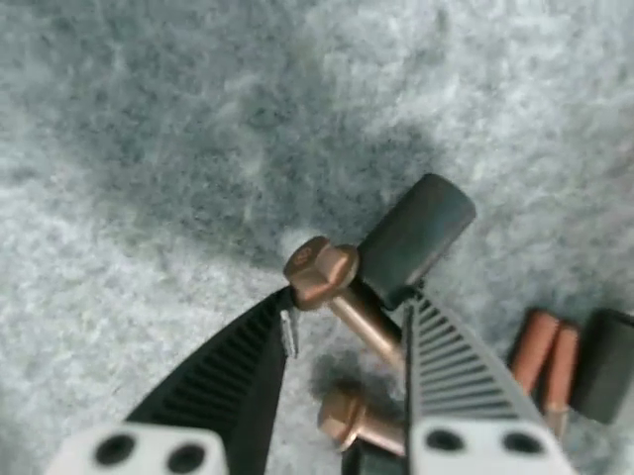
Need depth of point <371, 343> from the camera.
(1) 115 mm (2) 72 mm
1

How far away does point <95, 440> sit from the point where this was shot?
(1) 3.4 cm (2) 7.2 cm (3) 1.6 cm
2

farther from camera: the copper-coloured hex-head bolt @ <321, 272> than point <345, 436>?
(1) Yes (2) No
2

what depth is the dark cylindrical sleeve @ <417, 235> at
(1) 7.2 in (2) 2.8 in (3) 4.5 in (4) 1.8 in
3

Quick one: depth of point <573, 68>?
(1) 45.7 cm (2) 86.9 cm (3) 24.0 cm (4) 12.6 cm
4

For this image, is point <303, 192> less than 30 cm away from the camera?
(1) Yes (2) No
1

